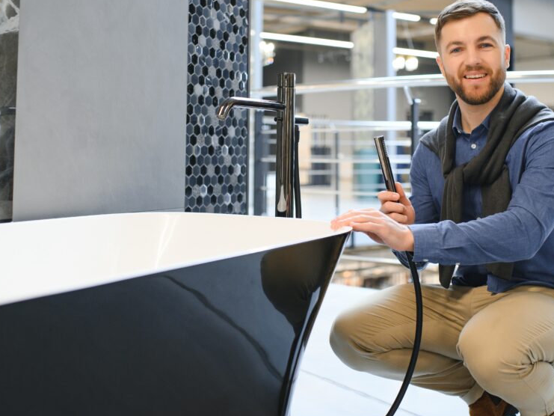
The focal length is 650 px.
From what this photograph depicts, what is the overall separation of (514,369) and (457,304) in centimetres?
27

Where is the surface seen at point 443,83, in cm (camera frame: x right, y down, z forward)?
(63, -47, 245)

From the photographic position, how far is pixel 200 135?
2.02 m

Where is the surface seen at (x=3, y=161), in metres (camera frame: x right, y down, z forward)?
(-0.62, -0.11, 1.50)

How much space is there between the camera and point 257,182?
373 cm

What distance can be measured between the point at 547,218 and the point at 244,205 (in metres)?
1.13

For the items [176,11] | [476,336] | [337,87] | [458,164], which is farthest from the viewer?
[337,87]

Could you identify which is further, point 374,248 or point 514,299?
point 374,248

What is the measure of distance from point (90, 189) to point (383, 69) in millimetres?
9413

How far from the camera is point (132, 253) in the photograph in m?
1.58

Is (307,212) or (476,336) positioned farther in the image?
(307,212)

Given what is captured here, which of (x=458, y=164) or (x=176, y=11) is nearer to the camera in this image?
(x=458, y=164)

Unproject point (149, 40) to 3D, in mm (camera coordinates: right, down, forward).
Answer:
(-351, -464, 1802)

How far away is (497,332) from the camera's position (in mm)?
1275

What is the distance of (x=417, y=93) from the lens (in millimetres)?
15258

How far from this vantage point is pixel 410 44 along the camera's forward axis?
46.1ft

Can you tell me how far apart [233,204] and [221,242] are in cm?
63

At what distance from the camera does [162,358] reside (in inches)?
33.4

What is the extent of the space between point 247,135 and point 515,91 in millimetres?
965

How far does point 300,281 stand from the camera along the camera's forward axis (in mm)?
1075

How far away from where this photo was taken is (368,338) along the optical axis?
147 centimetres

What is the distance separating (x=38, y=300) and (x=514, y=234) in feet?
2.99

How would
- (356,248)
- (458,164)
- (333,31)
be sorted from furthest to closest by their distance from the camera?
(333,31) > (356,248) > (458,164)
